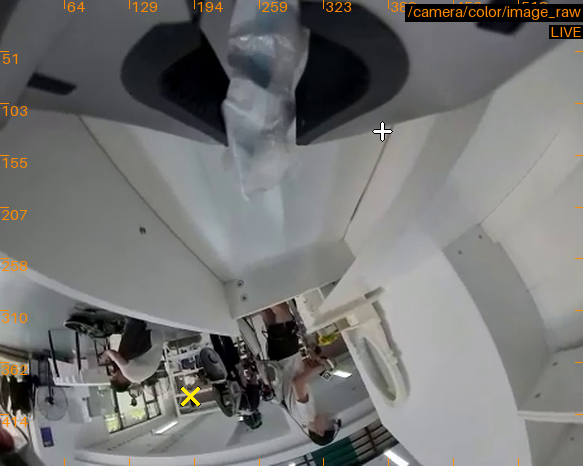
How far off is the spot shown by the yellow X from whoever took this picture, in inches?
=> The spot shown by the yellow X sits about 119.8 in away.
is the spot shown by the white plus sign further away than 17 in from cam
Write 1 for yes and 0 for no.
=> 0
